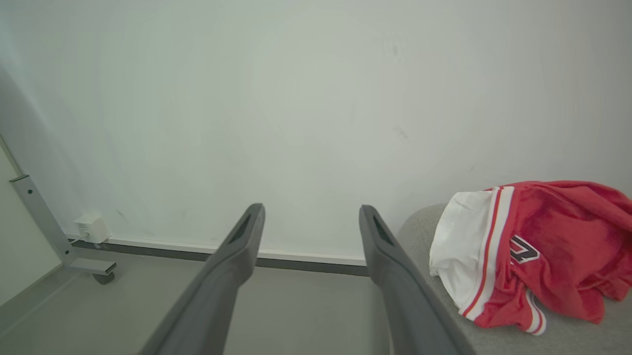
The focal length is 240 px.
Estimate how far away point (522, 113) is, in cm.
45.9
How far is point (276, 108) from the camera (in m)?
0.55
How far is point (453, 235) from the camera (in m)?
0.28
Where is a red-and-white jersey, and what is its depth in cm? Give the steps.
Pixel: (532, 242)
Edge pixels: (530, 182), (530, 332)
Apparent size = 332 − 182 = 150 px
Actual size ≈ 14.5 cm
Depth = focal length × actual size / apparent size = 240 × 14.5 / 150 = 23.2 cm
